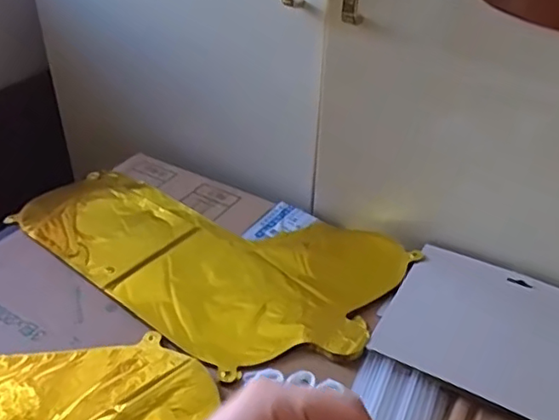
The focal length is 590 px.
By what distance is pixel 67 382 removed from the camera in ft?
1.548

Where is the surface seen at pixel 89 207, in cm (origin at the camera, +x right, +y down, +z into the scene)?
(-21.9, -0.3, 68.0)

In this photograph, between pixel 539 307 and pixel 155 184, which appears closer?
pixel 539 307

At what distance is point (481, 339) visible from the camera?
1.706ft

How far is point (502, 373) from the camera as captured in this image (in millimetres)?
493

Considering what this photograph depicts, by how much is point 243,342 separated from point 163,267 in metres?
0.125

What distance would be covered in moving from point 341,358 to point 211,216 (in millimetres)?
249

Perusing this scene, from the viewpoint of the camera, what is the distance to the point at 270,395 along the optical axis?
238 mm

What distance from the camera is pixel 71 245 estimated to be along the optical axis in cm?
62.5

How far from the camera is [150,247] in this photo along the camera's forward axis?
2.006ft

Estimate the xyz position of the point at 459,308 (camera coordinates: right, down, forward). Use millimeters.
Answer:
(167, 91, 544)

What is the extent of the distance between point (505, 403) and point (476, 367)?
3.6 centimetres

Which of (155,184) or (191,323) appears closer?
(191,323)

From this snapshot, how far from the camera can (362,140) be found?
65.6 centimetres

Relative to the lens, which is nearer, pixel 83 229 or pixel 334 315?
pixel 334 315

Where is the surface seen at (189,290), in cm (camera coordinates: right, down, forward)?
(-8.6, 7.7, 56.2)

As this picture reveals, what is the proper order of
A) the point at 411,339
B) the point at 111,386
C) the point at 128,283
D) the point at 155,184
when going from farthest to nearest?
the point at 155,184 > the point at 128,283 > the point at 411,339 > the point at 111,386

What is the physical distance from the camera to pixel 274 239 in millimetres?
643

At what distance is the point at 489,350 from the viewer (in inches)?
20.12

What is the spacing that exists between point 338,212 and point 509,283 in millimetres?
202

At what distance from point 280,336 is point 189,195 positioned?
0.819ft

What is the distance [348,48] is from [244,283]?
262mm

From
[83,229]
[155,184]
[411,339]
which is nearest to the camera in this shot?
[411,339]
